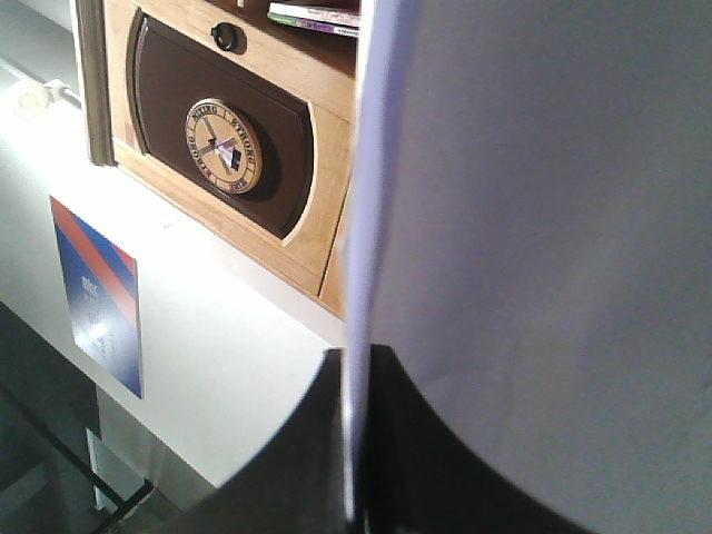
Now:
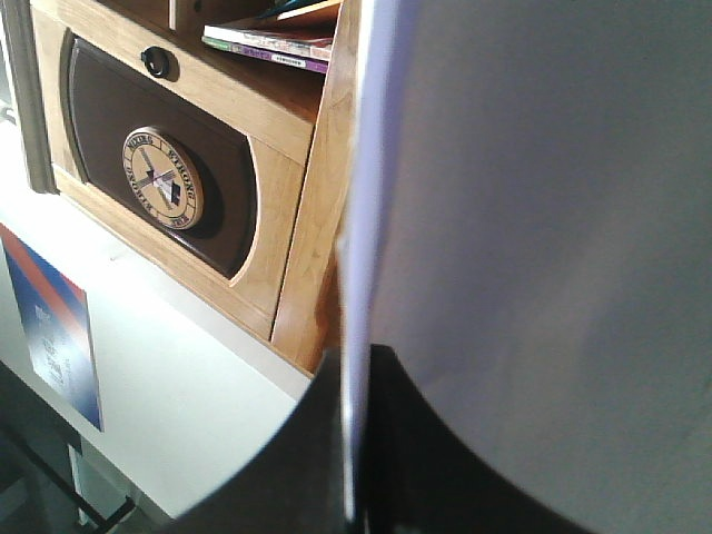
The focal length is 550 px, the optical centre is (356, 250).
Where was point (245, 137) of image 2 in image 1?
[306, 103]
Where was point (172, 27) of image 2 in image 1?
[241, 4]
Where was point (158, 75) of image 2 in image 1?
[226, 48]
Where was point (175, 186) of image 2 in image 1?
[236, 152]
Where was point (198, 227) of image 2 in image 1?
[255, 191]
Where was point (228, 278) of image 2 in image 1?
[281, 238]
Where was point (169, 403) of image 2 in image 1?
[214, 364]
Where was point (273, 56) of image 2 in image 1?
[334, 28]
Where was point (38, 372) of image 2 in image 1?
[80, 344]
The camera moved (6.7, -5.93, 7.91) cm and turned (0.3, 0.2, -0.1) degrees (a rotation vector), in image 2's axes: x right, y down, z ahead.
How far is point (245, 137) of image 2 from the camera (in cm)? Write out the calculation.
In image 1: (306, 103)
Lens distortion: small
Corrected for the turn = (306, 103) rotated by (-0.3, -0.2, 0.1) degrees = (304, 106)
Parallax in x = 304 − 245 = 59 px
Pixels from centre = 304 − 356 = -52 px
Depth = (focal length × move right − pixels from centre × move ahead) / parallax = (550 × 6.7 − (-52) × 7.91) / 59 = (3685 − (-411.32)) / 59 = 4096.32 / 59 = 69.4 cm
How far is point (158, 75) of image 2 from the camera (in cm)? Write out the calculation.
In image 1: (226, 48)
Lens distortion: small
Corrected for the turn = (226, 48) rotated by (-0.3, -0.2, 0.1) degrees = (225, 51)
Parallax in x = 225 − 158 = 67 px
Pixels from centre = 225 − 356 = -131 px
Depth = (focal length × move right − pixels from centre × move ahead) / parallax = (550 × 6.7 − (-131) × 7.91) / 67 = (3685 − (-1036.21)) / 67 = 4721.21 / 67 = 70.5 cm
